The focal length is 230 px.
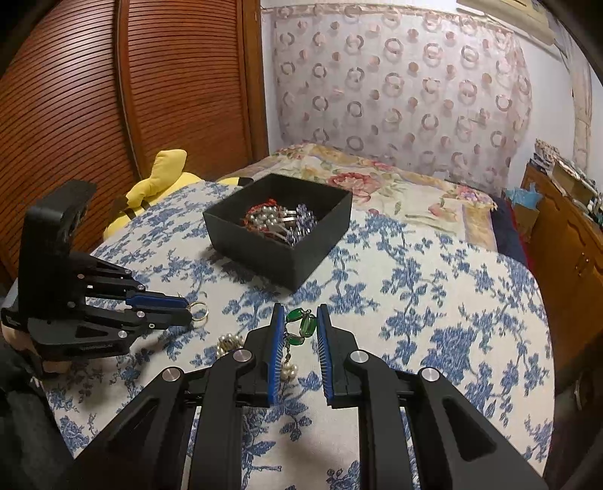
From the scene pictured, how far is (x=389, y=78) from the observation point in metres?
1.37

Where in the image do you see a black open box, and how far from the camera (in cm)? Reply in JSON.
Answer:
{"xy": [301, 259], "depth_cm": 21.1}

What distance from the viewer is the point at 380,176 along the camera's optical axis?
1.13 meters

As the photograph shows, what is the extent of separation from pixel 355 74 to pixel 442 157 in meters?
1.01

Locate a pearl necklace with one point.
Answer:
[304,327]

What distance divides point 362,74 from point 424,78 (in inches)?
20.34

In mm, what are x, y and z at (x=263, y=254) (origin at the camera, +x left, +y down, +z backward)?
(35, 1, -219)

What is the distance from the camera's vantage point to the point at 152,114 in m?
0.67

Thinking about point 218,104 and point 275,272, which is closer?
point 275,272

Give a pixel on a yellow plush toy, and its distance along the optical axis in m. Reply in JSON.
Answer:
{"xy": [162, 176], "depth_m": 0.587}

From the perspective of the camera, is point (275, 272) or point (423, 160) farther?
point (423, 160)

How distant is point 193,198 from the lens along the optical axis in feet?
1.33

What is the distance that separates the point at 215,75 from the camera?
2.772 ft

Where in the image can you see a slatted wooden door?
(75, 112)

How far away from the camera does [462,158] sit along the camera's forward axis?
4.792 ft

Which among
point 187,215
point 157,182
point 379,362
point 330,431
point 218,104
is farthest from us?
point 218,104

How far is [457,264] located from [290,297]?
0.692ft

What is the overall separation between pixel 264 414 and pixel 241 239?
0.526 feet

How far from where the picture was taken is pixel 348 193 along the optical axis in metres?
0.26

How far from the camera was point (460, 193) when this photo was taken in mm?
993

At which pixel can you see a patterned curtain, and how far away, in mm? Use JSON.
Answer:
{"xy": [396, 94], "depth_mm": 1433}

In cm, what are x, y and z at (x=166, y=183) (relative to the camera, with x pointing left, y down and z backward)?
(41.4, -22.0, -61.0)
